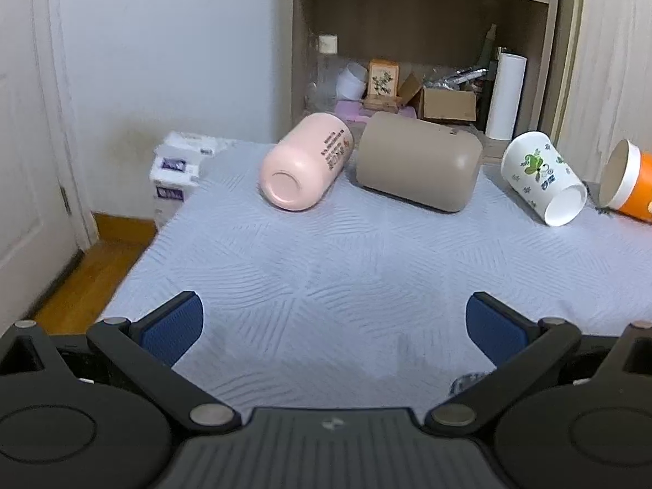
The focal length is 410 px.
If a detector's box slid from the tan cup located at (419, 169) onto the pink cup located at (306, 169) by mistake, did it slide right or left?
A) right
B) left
B)
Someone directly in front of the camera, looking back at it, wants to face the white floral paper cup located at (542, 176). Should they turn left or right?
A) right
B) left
B)
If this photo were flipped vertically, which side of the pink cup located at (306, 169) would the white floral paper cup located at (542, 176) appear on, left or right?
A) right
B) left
A)
